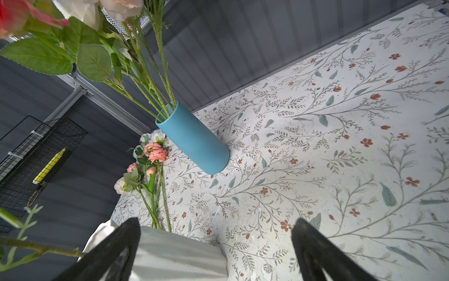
If the pink bloom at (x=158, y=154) and the blue vase at (x=183, y=128) swapped places, would the pink bloom look bigger to the camera afterward?
yes
Suppose a leash fixed at the camera lets a toy go as far as the white vase at (x=172, y=256) at most. Could the toy get to the blue vase at (x=183, y=128)?
no
Suppose we store range-from-camera for the white vase at (x=172, y=256) and the pink bloom. Which gets the minimum of the two ranges, the pink bloom or the white vase at (x=172, y=256)?
the white vase
